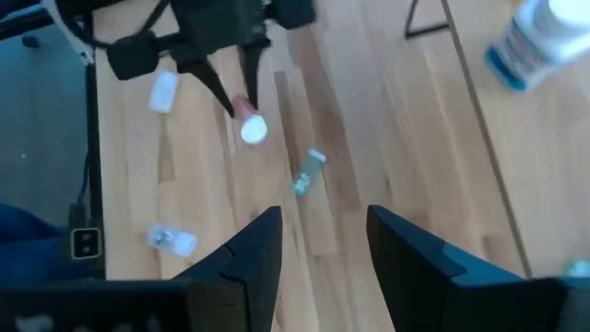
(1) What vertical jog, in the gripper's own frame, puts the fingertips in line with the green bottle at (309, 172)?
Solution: The up/down offset of the green bottle at (309, 172) from the tool axis, in the gripper's frame, is 0.102 m down.
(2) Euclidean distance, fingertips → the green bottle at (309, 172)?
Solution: The distance separating the green bottle at (309, 172) from the fingertips is 0.316 m.
